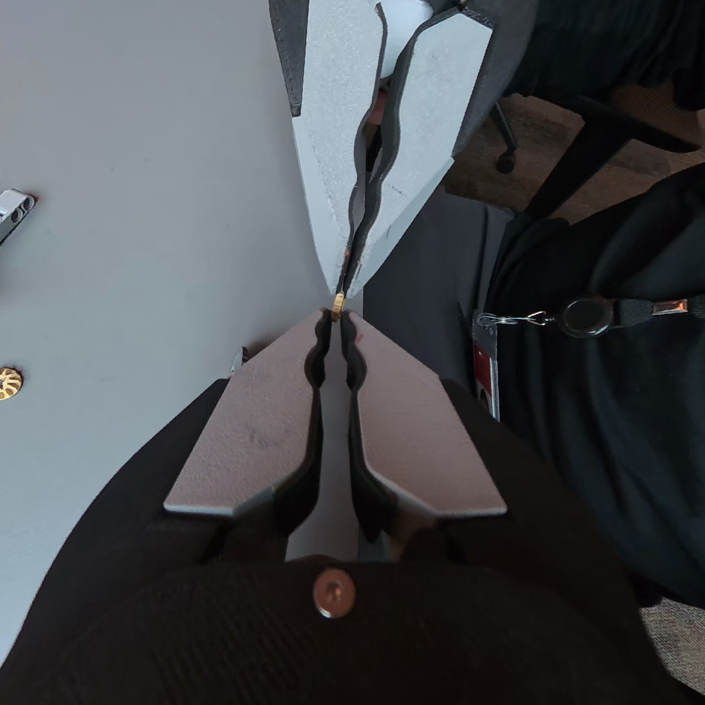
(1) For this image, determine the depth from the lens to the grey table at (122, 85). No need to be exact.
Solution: I'd say 19 centimeters.
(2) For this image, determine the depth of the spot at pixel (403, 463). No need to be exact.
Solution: I'd say 7 centimeters.
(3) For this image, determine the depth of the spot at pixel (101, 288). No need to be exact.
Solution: I'd say 16 centimeters.
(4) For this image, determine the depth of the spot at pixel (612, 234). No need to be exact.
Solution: I'd say 26 centimeters.
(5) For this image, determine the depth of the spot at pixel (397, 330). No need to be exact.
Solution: I'd say 33 centimeters.
